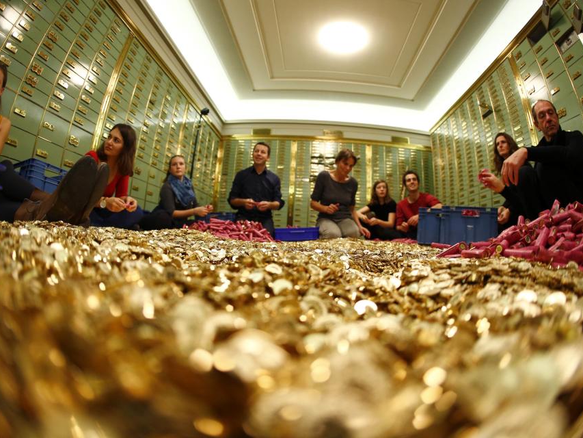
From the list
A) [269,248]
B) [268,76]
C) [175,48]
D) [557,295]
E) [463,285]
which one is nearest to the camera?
[557,295]

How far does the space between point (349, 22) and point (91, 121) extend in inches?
124

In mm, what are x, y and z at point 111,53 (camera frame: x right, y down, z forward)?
(-1881, -1716, 2882)

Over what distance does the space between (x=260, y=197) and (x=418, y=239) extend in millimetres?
1680

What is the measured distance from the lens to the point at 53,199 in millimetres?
1180

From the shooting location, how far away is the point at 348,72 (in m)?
4.40

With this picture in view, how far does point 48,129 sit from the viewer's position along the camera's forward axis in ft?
7.58

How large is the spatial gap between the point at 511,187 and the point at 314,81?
3.48 metres

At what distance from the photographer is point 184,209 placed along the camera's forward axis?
279cm

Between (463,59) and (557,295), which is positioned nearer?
(557,295)

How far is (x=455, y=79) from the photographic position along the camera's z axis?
440 centimetres

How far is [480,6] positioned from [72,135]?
4473 mm

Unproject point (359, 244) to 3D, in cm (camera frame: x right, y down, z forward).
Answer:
(45, 17, 191)

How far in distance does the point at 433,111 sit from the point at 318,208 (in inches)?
149

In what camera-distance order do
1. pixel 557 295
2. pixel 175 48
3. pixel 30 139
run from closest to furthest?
pixel 557 295 < pixel 30 139 < pixel 175 48

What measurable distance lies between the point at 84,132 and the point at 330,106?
4079 mm

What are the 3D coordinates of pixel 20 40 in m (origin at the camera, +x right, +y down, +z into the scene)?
(-2.03, -1.33, 2.06)

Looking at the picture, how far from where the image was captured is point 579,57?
2695 mm

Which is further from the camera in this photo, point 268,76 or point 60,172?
point 268,76

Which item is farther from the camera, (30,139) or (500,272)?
(30,139)

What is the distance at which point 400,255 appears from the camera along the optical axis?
3.84 ft

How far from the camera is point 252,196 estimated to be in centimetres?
317

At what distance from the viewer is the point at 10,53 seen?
200cm
